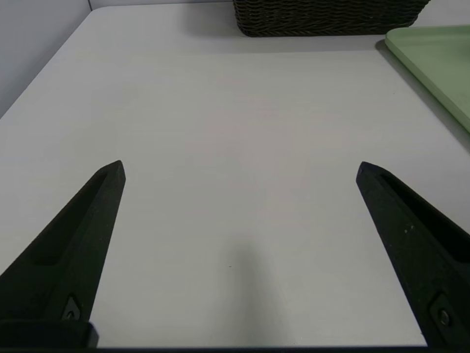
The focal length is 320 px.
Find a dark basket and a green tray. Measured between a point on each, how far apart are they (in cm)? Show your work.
Dark basket: at (267, 17), depth ≈ 40.9 cm
Green tray: at (467, 60), depth ≈ 35.9 cm
Gap across the image ≈ 23.4 cm
Depth gap = 40.9 - 35.9 = 5.0 cm
Straight-line distance = sqrt(gap across the image^2 + depth gap^2) = sqrt(23.4^2 + 5.0^2) = 23.9 cm
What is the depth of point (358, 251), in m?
0.195
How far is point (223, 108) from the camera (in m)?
0.313
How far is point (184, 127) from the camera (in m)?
0.294
